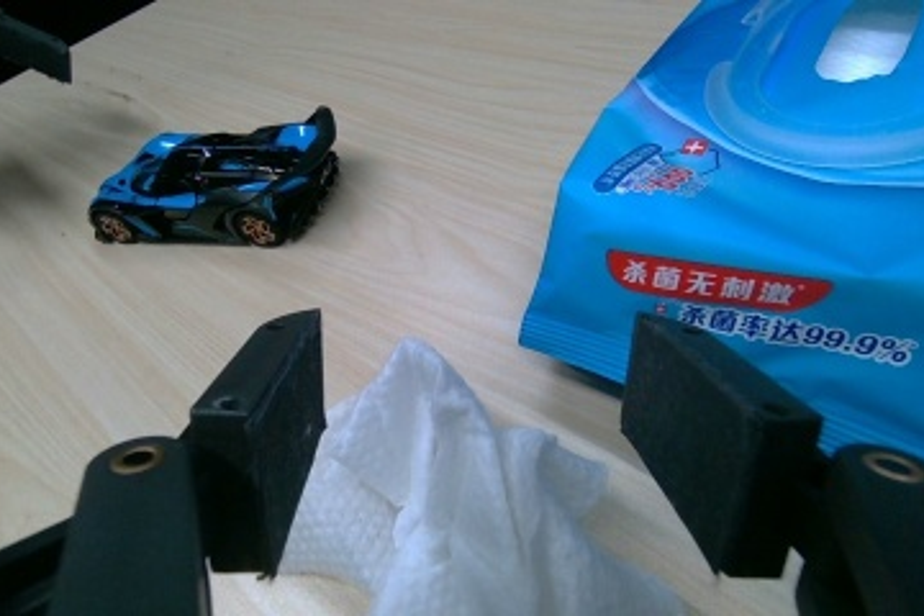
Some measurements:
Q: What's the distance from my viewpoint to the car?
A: 26.6 cm
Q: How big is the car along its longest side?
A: 13.0 cm
